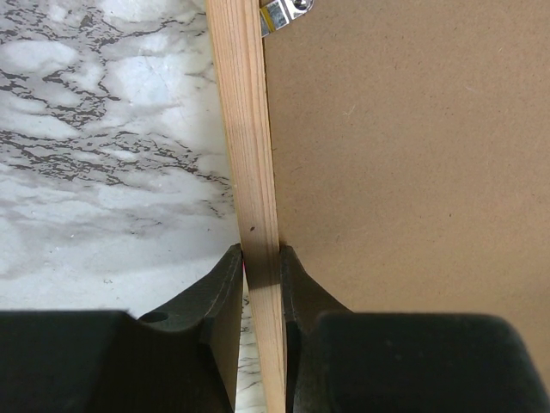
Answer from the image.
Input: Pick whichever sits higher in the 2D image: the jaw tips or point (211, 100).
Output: point (211, 100)
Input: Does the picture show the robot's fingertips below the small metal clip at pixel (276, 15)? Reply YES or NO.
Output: YES
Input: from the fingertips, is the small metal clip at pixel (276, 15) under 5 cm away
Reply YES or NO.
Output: NO
